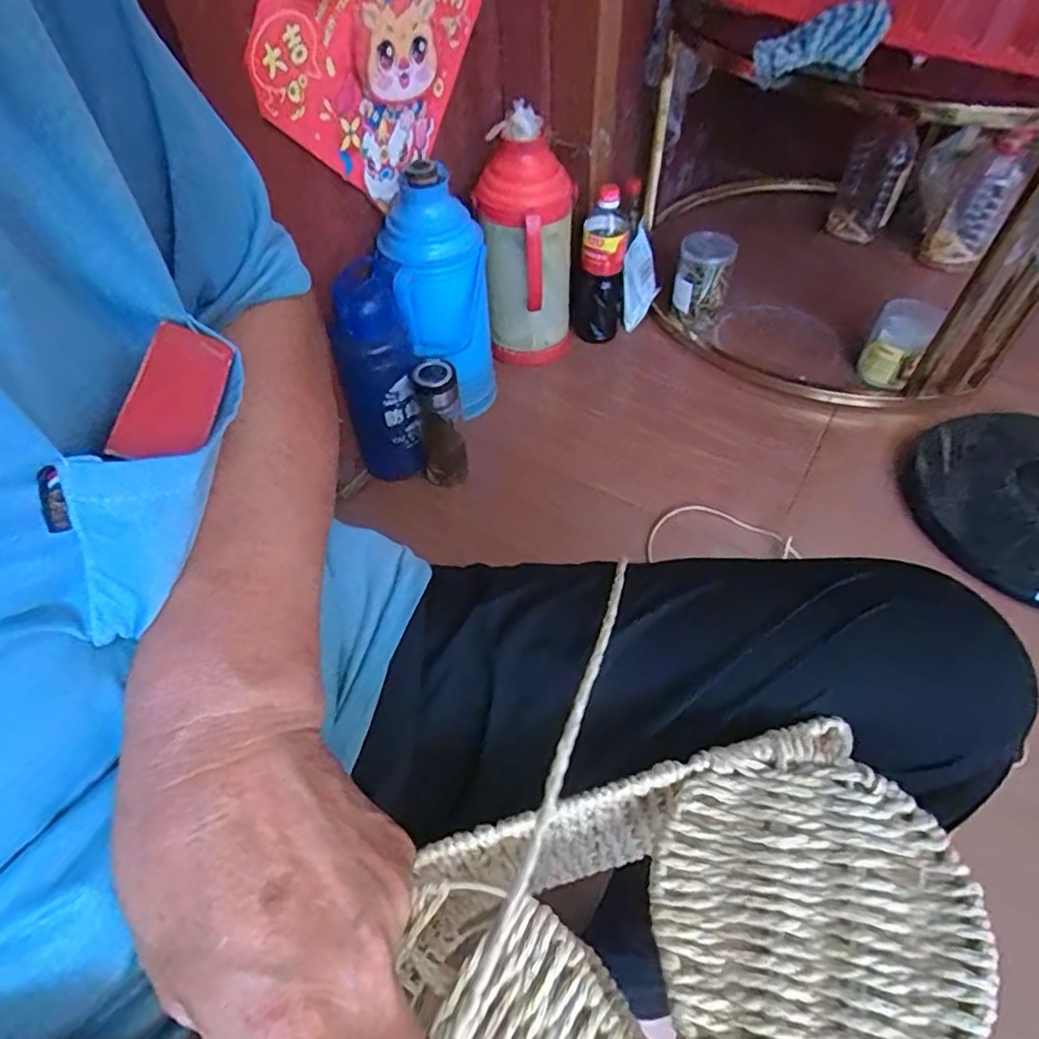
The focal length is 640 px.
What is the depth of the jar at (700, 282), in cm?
118.6
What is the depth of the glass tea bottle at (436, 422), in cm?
93.1
